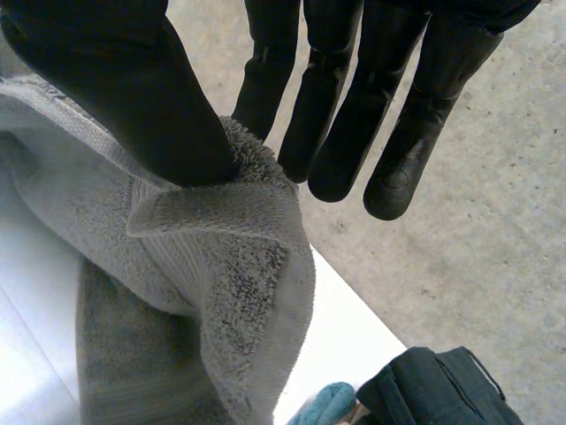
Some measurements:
Q: From the spot at pixel 542,264, how far is the teal cloth at 323,405?
A: 48.0 cm
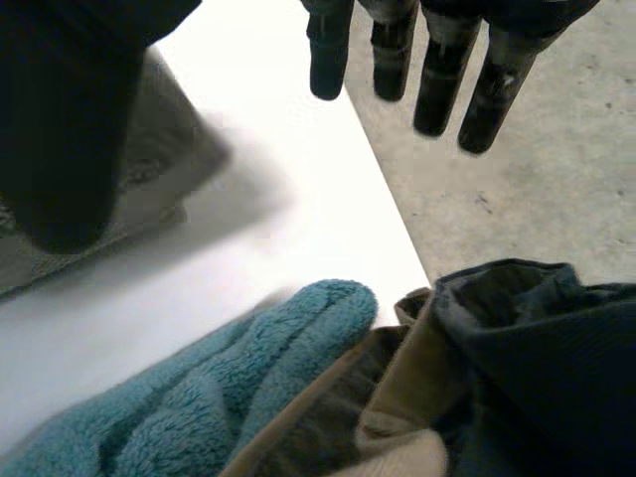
Q: From the spot at pixel 126,420, how far is the spot at pixel 156,246?
A: 8.7 cm
